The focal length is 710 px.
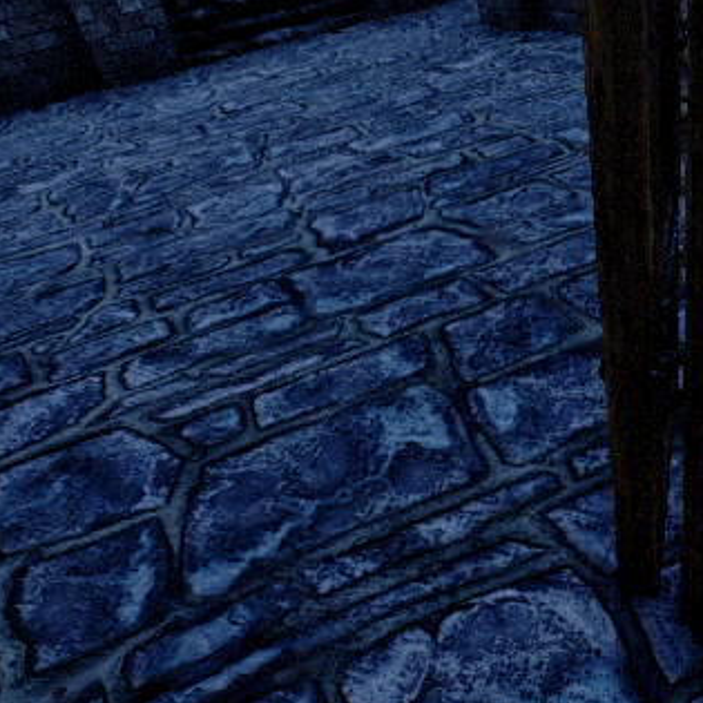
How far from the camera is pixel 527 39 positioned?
7.07 meters

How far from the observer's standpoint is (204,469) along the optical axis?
247 cm

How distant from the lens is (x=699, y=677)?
54.4 inches

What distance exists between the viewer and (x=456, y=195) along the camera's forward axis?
4013mm

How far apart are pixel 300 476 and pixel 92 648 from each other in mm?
727

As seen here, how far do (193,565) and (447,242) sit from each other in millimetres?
2048

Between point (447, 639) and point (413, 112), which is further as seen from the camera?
point (413, 112)

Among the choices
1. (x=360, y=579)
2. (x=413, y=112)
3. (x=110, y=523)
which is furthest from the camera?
(x=413, y=112)

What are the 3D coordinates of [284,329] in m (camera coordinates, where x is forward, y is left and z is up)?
(3.17, 0.26, 0.09)

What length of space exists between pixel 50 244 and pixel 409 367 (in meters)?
3.17

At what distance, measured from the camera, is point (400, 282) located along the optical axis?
3.28 metres

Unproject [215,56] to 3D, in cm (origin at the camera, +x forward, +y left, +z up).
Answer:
(998, 168, 383)

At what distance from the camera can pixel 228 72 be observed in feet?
29.6

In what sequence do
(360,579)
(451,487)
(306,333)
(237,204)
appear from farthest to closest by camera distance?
(237,204), (306,333), (451,487), (360,579)

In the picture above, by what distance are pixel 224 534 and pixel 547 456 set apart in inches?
39.0

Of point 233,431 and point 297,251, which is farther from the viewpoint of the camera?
point 297,251

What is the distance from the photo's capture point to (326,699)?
161cm

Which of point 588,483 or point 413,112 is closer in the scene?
point 588,483

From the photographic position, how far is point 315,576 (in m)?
1.93

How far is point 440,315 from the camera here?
2.93 metres

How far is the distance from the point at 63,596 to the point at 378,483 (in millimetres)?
938

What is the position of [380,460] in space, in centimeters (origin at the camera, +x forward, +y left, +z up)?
(226, -11, -35)

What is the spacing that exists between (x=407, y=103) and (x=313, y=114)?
2.80 feet
